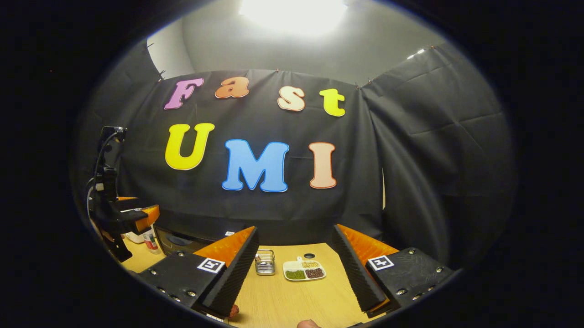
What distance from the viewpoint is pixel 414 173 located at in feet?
1.96

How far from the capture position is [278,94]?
2.797 feet

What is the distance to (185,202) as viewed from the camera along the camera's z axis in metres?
0.62

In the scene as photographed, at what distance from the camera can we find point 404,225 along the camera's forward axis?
0.56 metres

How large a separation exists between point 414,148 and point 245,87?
3.749ft

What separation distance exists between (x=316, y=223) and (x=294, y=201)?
185 mm

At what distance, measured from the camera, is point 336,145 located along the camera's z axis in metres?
0.86

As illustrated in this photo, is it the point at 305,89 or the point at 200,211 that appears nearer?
the point at 200,211

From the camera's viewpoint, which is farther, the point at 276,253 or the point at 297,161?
the point at 297,161

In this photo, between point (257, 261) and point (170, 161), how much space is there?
0.75 meters

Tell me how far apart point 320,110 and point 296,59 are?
79.3 cm

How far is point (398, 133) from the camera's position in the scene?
73.3 centimetres

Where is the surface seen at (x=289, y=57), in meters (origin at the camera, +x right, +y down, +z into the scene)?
(-0.047, -1.236, 1.060)

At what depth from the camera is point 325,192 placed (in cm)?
77.8

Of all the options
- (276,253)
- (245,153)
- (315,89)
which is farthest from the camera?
(315,89)

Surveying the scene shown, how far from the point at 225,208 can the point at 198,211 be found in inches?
6.33

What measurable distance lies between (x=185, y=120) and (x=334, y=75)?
1305 millimetres

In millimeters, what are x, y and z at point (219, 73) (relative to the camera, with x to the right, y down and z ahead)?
(-585, -840, 805)

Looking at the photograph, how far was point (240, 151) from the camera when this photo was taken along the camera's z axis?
0.73m

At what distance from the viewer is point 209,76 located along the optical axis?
0.78m

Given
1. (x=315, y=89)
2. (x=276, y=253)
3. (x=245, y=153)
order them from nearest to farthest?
(x=276, y=253) < (x=245, y=153) < (x=315, y=89)

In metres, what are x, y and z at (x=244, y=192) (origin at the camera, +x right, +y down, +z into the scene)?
(-0.247, 0.144, 0.698)

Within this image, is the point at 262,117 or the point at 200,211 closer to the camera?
the point at 200,211
